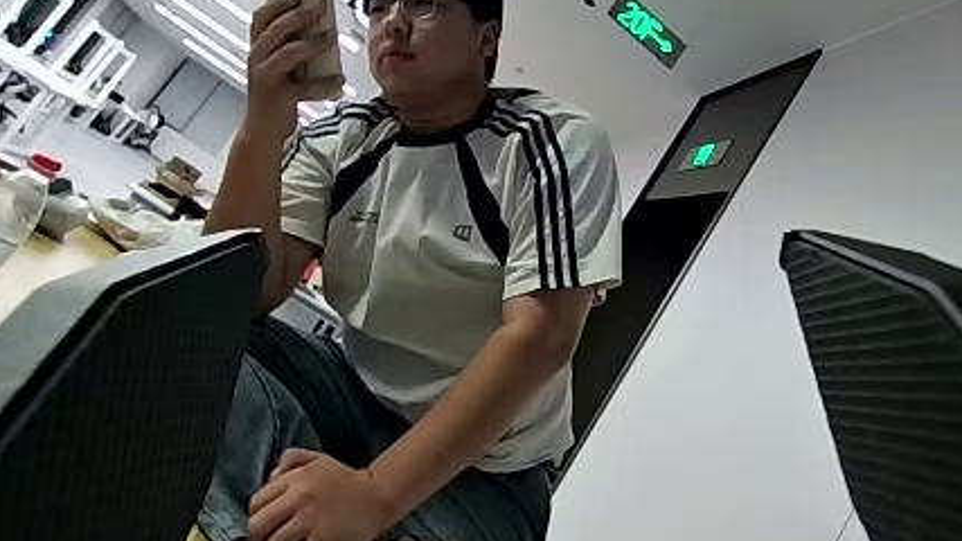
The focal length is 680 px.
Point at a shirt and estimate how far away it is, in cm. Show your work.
Location: (435, 228)
Edge pixels: (324, 294), (604, 134)
Apparent span = sqrt((604 - 324)**2 + (294 - 134)**2) = 322 px
True span ~ 45.5 cm
Depth = focal length * true span / apparent span = 680 * 45.5 / 322 = 96.1 cm
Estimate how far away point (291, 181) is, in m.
0.948
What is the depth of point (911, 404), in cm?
7.3
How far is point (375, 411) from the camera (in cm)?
96.4
